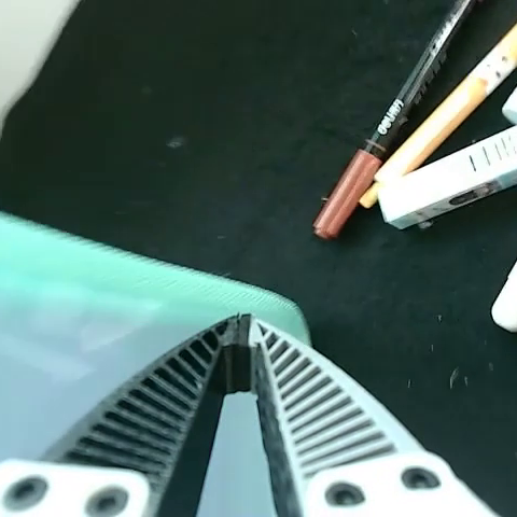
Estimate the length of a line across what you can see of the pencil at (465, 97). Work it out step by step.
Physical size ≈ 1.0 cm
Opposite edges: (456, 88), (475, 107)
Size in the image = √((475 − 456)² + (107 − 88)²) = 27 px
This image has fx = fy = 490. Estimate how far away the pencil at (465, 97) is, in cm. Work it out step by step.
Depth = focal length × physical size / size in the image = 490 × 1.0 / 27 = 18.1 cm
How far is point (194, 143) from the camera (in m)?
0.29
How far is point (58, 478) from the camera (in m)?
0.07
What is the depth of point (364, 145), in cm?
20.7
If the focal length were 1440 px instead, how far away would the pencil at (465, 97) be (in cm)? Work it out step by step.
Depth = focal length × physical size / size in the image = 1440 × 1.0 / 27 = 53.3 cm
